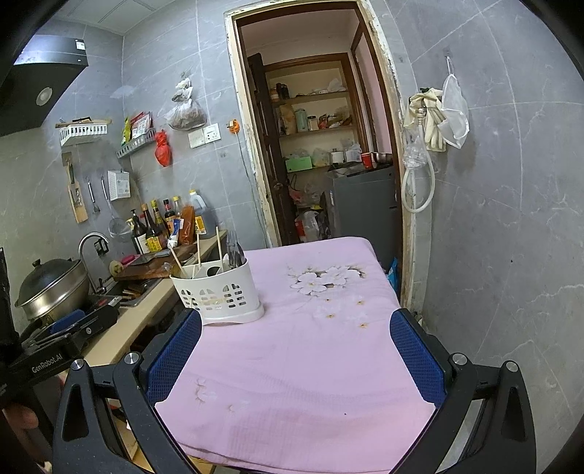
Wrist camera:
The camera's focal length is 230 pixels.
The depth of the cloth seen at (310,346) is 358 mm.
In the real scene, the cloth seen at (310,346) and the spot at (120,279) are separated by 890 mm, point to point.
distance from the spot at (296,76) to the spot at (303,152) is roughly 883 mm
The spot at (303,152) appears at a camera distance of 2195 mm.
